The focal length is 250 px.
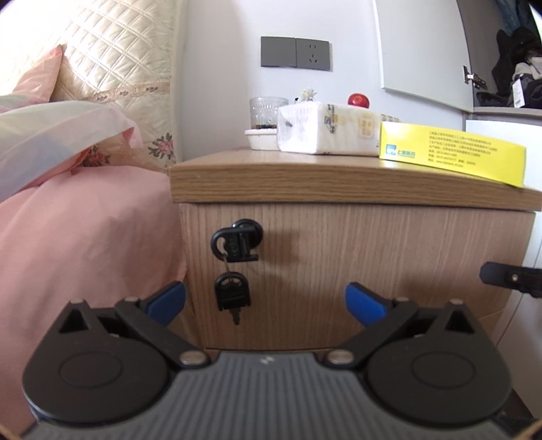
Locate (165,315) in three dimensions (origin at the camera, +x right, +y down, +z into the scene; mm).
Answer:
(-50, 44, 108)

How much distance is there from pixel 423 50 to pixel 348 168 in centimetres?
67.7

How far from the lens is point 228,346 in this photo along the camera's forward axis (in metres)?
0.211

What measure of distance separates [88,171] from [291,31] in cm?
54.9

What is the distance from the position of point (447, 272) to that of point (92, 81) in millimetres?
662

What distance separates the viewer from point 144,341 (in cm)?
6.7

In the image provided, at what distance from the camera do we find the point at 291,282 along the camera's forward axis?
18.8 centimetres

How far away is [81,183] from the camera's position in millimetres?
228

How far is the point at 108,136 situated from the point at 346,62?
1.840 feet

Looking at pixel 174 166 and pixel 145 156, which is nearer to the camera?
pixel 174 166

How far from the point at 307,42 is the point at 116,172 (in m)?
0.520

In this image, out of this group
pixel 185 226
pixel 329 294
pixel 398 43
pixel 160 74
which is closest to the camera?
pixel 185 226

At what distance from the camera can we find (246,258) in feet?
0.526

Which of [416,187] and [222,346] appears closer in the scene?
[416,187]

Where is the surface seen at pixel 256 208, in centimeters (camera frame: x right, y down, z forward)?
(-0.9, -1.1, 16.7)

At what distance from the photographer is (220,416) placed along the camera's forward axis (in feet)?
0.129

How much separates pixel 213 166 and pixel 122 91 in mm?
409

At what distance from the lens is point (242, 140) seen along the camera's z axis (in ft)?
1.860

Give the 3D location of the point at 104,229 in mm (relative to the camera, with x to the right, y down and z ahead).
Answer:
(-160, 4, 206)

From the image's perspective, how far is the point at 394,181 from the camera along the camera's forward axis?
154mm

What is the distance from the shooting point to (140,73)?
37.8 cm

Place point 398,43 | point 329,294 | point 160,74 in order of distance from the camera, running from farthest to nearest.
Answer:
point 398,43 > point 160,74 > point 329,294

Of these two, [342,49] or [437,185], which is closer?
[437,185]
